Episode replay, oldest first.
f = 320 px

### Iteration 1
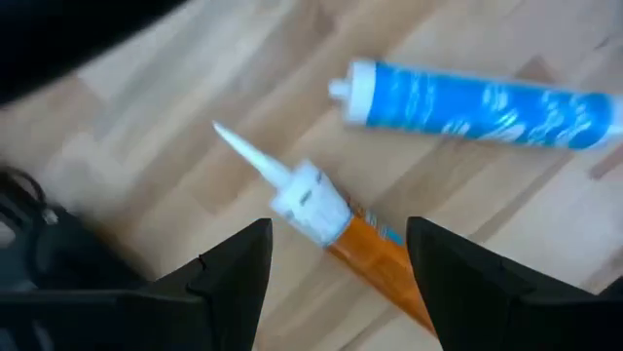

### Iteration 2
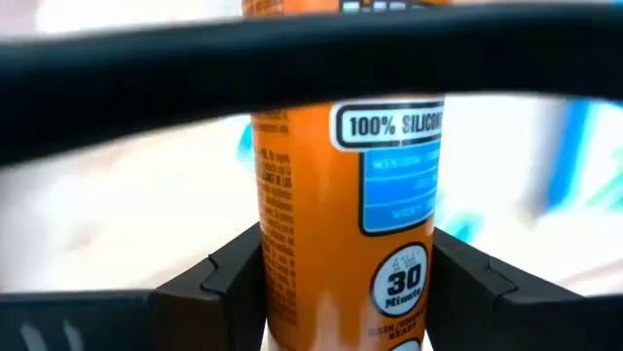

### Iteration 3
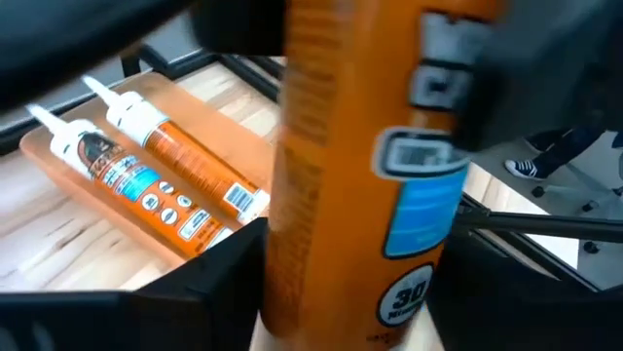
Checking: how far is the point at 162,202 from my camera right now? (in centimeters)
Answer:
34.0 cm.
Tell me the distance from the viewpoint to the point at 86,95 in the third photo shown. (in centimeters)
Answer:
39.5 cm.
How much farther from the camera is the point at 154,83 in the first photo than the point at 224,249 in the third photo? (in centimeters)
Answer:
17.9 cm.
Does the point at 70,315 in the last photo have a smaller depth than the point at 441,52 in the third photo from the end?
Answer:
Yes.
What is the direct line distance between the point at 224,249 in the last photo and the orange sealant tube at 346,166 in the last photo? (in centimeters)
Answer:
4.1 cm.
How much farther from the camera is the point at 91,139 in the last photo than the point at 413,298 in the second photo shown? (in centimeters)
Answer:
26.2 cm.
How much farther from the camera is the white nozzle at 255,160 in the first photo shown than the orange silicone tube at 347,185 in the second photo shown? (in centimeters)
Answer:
19.8 cm.
